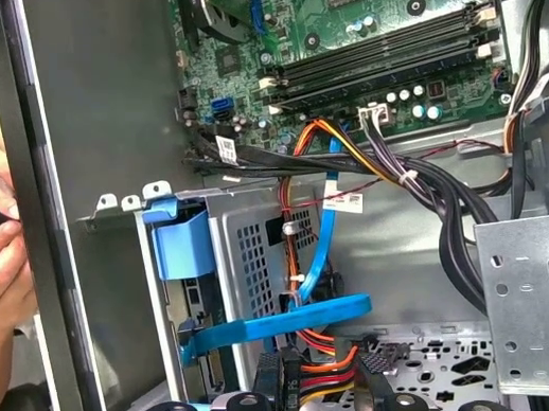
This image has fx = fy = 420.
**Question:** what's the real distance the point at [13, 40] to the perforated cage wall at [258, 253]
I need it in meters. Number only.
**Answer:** 0.168

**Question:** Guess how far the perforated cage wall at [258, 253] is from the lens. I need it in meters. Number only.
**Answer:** 0.238

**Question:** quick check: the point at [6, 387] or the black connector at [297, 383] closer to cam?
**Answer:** black connector at [297, 383]

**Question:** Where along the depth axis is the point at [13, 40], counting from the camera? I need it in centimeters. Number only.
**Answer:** 21.9

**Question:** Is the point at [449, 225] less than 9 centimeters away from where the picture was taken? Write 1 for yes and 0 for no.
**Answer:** 0

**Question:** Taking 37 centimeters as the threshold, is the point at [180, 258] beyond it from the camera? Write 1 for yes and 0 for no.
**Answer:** 0

